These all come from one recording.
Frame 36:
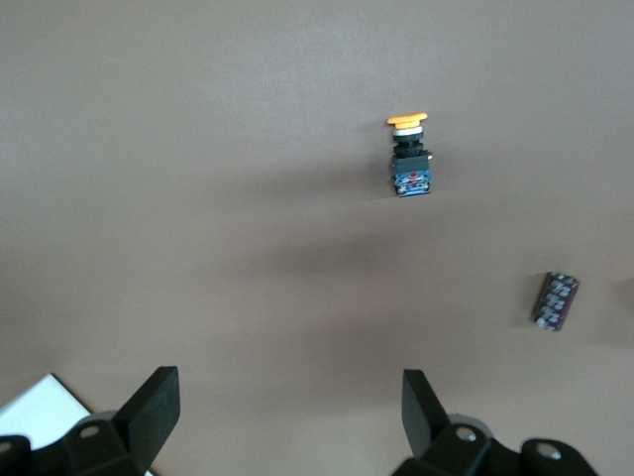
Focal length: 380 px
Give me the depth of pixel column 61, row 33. roughly 38.5 cm
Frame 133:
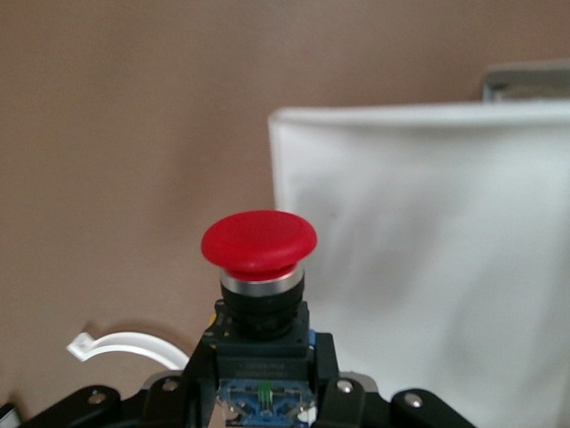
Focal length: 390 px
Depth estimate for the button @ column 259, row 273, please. roughly 12.9 cm
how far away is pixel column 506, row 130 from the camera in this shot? roughly 24.1 cm
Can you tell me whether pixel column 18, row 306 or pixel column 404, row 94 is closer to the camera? pixel column 404, row 94
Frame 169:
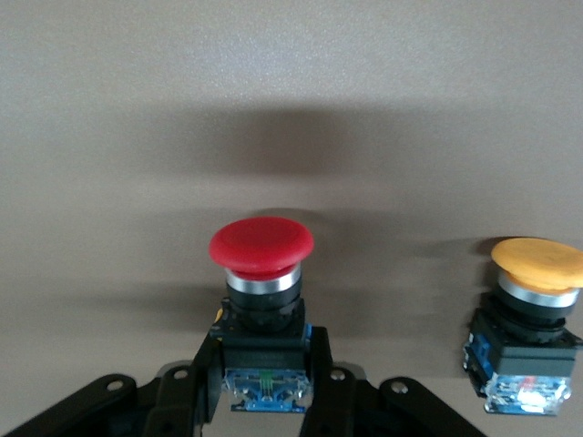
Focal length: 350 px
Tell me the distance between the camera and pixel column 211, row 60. roughly 15.2 cm
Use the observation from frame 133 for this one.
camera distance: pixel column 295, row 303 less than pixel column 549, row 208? yep
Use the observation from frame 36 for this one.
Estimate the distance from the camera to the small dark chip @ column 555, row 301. roughly 42.4 cm
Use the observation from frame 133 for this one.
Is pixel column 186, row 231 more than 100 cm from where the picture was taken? nope
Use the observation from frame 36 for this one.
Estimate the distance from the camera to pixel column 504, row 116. roughly 39.2 cm
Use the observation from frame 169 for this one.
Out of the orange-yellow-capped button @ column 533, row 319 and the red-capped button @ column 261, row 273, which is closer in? the red-capped button
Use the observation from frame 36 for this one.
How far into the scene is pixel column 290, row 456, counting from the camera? roughly 53.5 cm
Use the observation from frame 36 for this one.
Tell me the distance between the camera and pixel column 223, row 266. roughly 45.3 cm
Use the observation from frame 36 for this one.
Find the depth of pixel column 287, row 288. roughly 45.9 cm
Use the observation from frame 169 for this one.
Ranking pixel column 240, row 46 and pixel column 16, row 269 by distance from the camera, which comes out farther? pixel column 16, row 269
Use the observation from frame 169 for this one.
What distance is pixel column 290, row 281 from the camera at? roughly 13.2 cm
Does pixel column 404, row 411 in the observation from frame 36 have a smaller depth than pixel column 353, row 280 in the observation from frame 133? yep
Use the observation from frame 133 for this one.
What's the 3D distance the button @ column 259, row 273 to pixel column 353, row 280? roughly 18.9 cm
